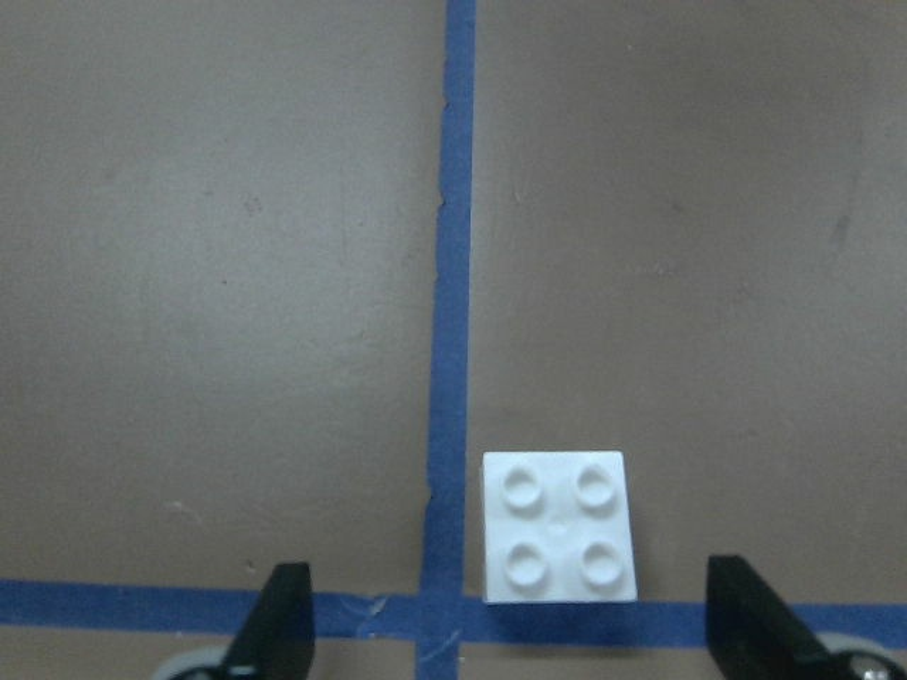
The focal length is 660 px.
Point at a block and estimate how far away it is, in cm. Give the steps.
Position in the image: (559, 544)
Edges: (558, 453), (560, 601)
Apparent size = sqrt((560 - 558)^2 + (601 - 453)^2) = 148 px
Actual size: about 3.1 cm
Depth = focal length * actual size / apparent size = 660 * 3.1 / 148 = 13.8 cm
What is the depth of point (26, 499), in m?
0.16
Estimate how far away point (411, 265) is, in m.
0.19
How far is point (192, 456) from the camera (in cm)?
16.8
